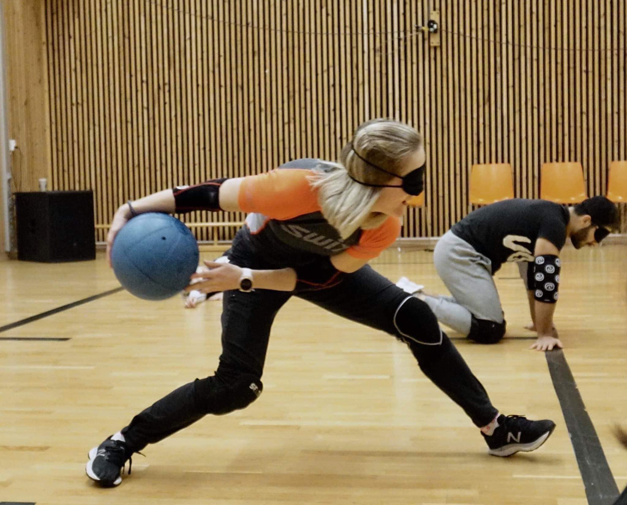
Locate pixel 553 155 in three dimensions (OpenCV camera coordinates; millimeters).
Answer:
(3409, -1372, 11328)

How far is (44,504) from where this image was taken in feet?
8.52

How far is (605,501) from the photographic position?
251 cm

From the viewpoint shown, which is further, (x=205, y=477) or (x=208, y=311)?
(x=208, y=311)

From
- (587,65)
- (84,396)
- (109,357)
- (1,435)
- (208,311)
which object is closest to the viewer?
(1,435)

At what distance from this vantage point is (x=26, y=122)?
11.4m

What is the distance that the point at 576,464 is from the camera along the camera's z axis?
2850mm

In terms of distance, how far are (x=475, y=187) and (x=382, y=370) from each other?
6.76 metres

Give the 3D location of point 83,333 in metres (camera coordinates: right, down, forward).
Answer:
(-1.61, 0.57, 5.58)

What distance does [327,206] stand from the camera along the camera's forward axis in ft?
8.13

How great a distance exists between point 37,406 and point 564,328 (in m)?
3.48

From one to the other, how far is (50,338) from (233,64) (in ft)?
23.4

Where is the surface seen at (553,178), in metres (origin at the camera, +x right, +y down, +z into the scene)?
(3.22, -1.00, 10.73)

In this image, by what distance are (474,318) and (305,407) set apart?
1751 mm

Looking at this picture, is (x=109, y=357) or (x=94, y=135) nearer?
(x=109, y=357)

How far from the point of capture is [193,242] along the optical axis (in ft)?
8.60

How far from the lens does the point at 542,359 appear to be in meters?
4.57

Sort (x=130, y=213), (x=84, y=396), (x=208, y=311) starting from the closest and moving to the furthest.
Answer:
(x=130, y=213)
(x=84, y=396)
(x=208, y=311)

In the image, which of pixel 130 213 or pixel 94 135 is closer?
pixel 130 213

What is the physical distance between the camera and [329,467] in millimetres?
2912

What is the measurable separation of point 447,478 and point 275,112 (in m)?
9.46

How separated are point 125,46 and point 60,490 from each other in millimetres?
10033

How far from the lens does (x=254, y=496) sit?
2648mm
